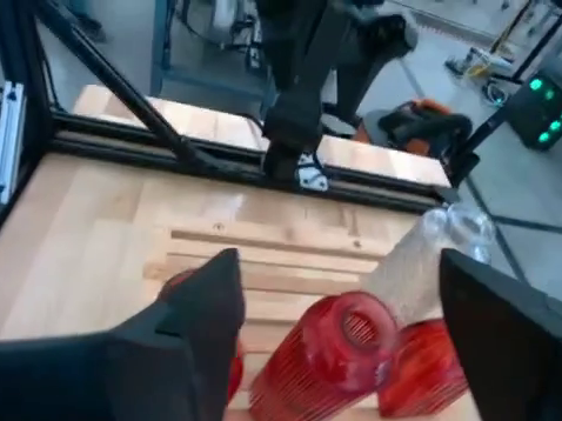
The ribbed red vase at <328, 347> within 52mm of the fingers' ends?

Nope.

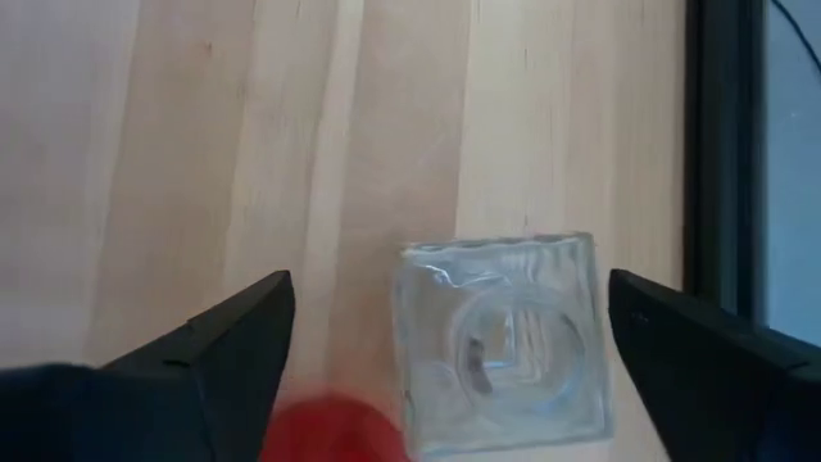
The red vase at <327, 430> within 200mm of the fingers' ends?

Yep.

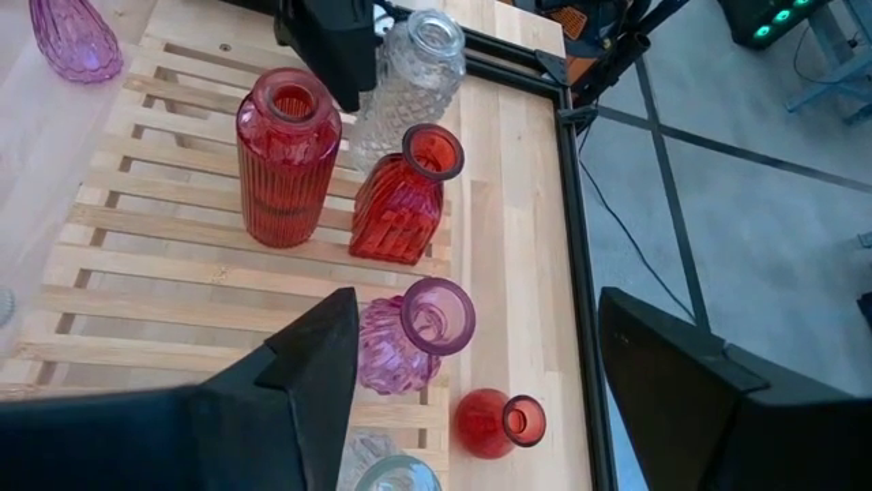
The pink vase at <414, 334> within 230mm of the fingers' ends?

Yep.

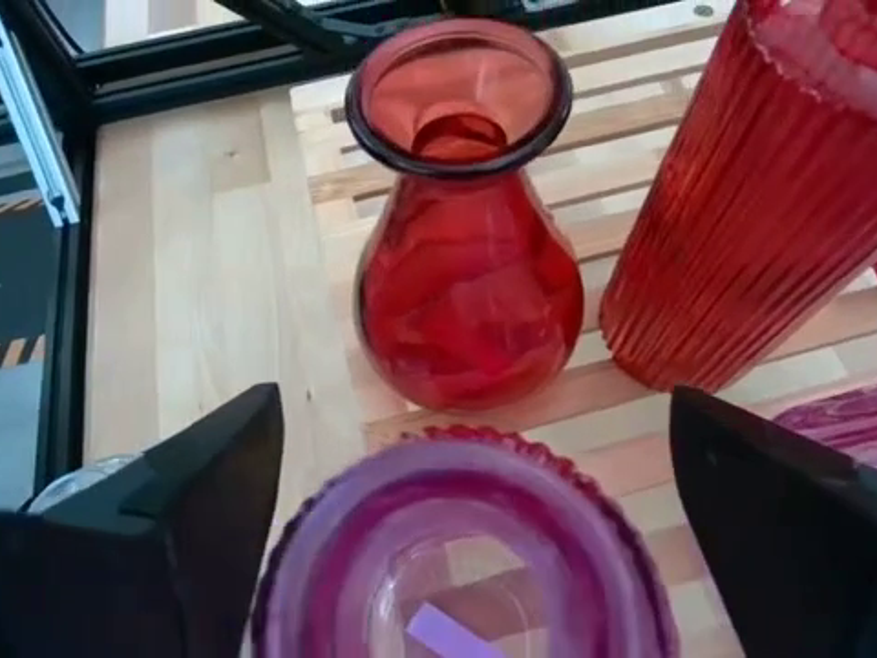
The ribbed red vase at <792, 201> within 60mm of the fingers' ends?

Nope.

